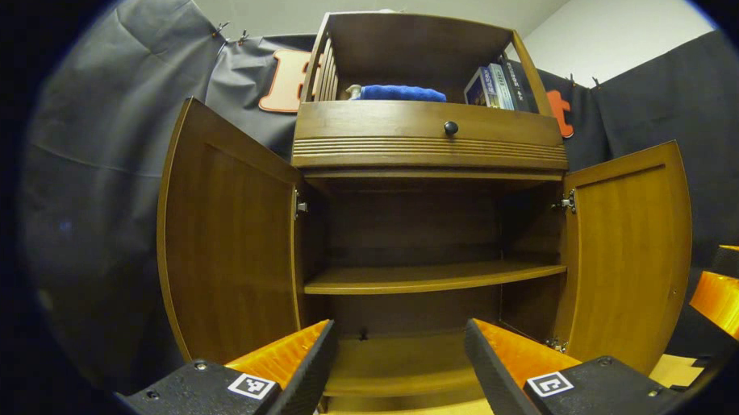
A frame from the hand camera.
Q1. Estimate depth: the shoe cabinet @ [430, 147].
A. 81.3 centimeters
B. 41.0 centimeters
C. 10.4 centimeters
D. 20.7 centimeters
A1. B

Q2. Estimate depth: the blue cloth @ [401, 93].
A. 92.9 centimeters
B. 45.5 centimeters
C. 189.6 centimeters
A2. B

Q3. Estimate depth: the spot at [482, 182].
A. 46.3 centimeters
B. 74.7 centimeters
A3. A

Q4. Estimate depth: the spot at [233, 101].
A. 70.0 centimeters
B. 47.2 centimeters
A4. A

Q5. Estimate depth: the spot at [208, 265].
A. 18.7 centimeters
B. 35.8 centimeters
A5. A

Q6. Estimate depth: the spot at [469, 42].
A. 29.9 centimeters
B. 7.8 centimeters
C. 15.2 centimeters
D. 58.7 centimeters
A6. D

